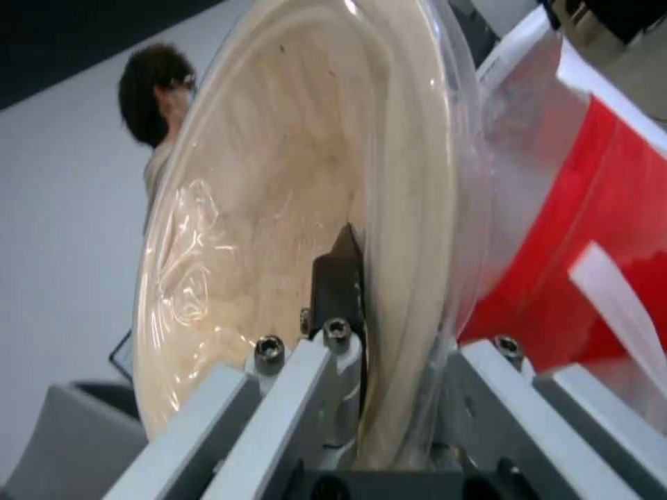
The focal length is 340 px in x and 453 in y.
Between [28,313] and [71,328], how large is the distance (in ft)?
0.855

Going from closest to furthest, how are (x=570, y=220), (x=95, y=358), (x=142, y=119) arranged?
(x=570, y=220)
(x=142, y=119)
(x=95, y=358)

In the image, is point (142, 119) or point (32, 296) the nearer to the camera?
point (142, 119)

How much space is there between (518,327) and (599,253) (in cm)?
6.6

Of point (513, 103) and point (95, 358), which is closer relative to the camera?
point (513, 103)

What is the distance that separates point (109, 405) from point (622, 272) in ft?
4.684

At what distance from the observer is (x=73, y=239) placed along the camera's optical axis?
8.059 feet

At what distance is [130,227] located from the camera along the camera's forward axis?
262.7 centimetres

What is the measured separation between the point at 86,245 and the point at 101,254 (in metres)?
0.113

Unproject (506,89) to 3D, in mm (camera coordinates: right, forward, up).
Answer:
(245, 481, 172)

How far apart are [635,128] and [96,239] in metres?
3.026

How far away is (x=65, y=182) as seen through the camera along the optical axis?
2.585 metres

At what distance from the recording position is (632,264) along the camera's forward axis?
0.773 ft

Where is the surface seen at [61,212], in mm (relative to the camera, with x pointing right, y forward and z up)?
(-2049, 2494, 211)

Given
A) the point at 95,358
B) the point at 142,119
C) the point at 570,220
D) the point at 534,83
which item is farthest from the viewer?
the point at 95,358

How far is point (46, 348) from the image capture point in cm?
217.0

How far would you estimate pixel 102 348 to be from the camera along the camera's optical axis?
2276 millimetres

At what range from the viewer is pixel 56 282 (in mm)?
2321

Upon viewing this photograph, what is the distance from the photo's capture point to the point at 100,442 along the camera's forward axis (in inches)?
47.31

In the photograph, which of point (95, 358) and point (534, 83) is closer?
point (534, 83)

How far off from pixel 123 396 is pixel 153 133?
742 millimetres

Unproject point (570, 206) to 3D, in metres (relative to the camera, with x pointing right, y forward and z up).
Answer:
(0.163, 0.233, 0.022)

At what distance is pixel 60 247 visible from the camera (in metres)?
2.407
